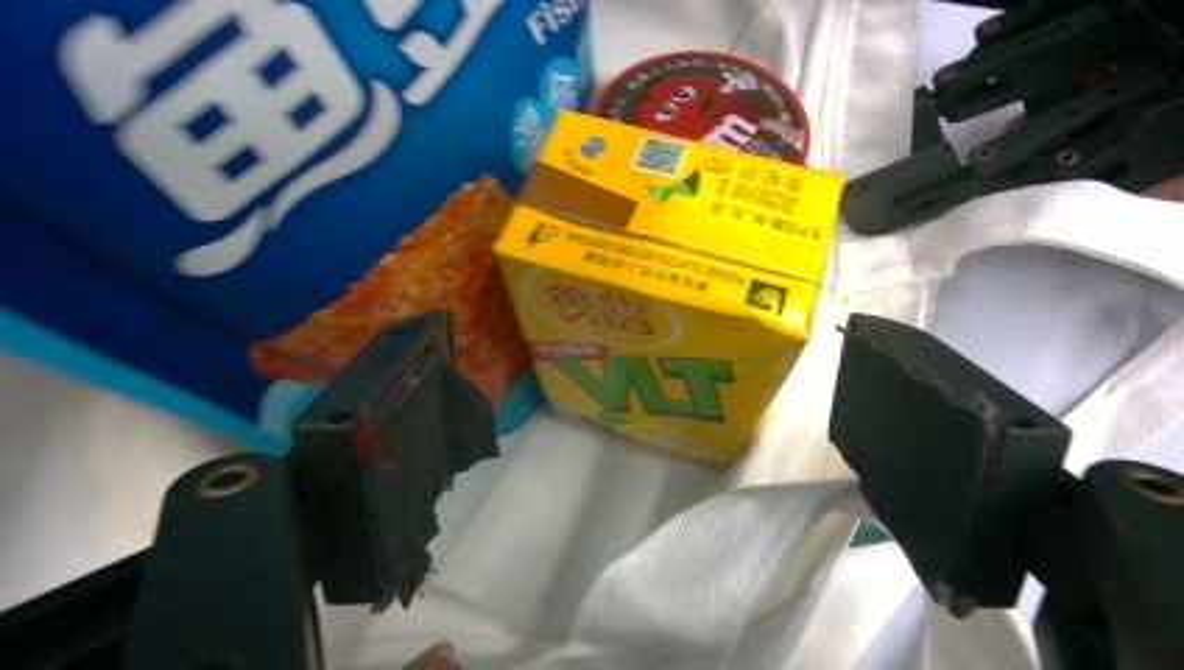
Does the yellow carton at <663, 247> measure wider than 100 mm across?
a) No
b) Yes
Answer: a
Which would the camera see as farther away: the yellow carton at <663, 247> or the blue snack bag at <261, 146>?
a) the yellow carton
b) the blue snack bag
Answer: a
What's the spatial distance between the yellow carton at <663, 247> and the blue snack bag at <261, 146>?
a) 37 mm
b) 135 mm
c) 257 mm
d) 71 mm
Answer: d
